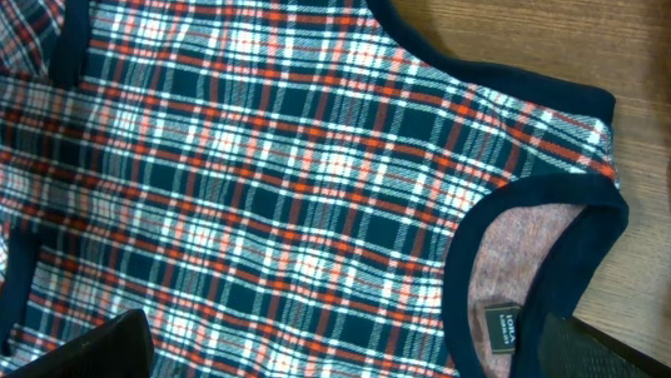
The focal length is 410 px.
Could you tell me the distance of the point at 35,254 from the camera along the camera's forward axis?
1.141 ft

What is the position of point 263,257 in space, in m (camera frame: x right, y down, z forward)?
(-0.051, 0.049, 0.295)

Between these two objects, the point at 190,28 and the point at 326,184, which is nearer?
the point at 326,184

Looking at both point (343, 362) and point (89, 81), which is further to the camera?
point (89, 81)

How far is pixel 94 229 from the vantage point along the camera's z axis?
13.09 inches

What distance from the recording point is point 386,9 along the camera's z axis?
247 millimetres

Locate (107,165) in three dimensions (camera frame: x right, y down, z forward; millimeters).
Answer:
(-180, -18, 327)

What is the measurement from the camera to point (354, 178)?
276mm

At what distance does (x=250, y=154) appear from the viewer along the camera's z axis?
29.6 cm

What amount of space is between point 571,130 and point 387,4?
0.432ft

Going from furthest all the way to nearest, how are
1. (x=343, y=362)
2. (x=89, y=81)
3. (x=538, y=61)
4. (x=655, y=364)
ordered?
1. (x=89, y=81)
2. (x=343, y=362)
3. (x=538, y=61)
4. (x=655, y=364)

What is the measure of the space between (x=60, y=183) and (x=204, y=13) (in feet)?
0.60

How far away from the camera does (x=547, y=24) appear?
24.6 centimetres

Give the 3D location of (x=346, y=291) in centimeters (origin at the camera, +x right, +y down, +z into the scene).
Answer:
(0.8, 7.0, 28.2)

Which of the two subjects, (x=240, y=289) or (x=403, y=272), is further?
(x=240, y=289)

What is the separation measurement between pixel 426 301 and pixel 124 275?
0.23 meters

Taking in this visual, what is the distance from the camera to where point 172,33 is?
12.15 inches

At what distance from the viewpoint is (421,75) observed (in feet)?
0.84

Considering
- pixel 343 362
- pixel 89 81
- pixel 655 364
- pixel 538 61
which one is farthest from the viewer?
pixel 89 81

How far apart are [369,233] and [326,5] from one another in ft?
0.50

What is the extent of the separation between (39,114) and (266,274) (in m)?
0.23

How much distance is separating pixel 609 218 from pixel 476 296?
92 mm

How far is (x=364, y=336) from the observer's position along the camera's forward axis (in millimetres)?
279
